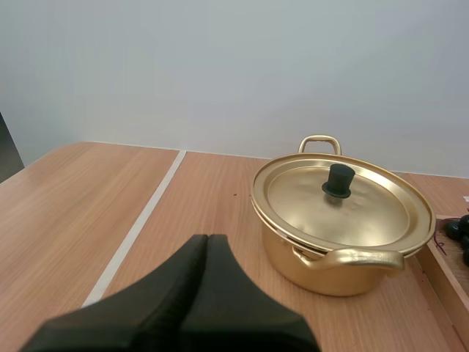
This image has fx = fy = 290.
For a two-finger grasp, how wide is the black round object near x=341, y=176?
2.0cm

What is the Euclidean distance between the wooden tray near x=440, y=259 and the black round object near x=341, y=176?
13.5cm

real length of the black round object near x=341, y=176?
3.1cm

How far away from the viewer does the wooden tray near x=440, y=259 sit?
27.8cm

